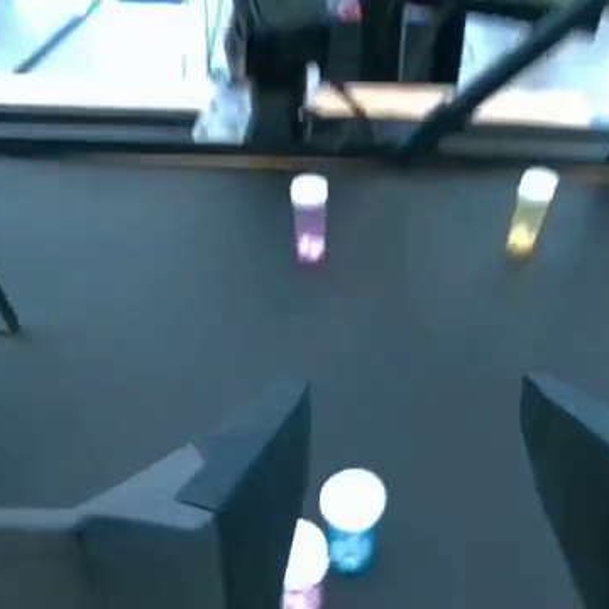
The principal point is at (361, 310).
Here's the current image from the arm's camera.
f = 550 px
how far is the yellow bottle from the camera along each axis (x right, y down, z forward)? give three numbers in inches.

(5.6, -4.0, 17.1)

